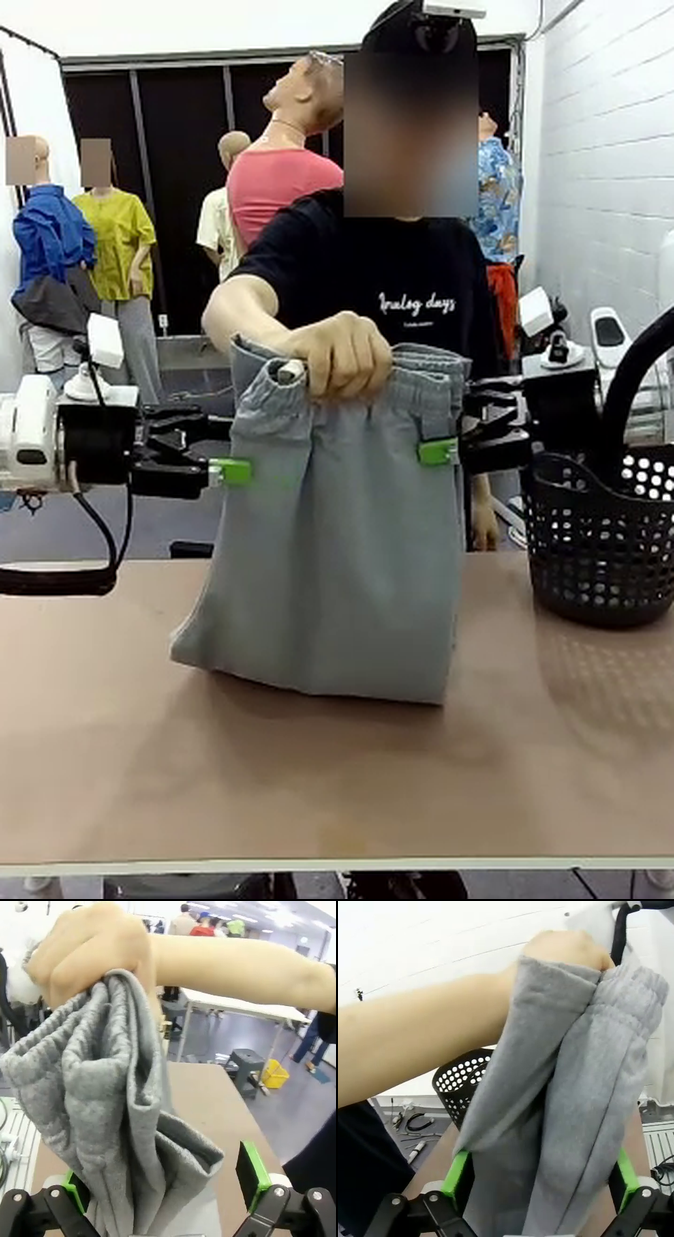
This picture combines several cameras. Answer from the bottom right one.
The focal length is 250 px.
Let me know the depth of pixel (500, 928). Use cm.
154.6 cm.
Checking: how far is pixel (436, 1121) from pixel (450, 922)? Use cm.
180.0 cm.
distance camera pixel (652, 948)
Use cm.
129.4 cm.
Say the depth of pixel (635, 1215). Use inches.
2.9 in.
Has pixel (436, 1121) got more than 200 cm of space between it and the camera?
Yes.
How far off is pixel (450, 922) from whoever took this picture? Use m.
1.580 m.
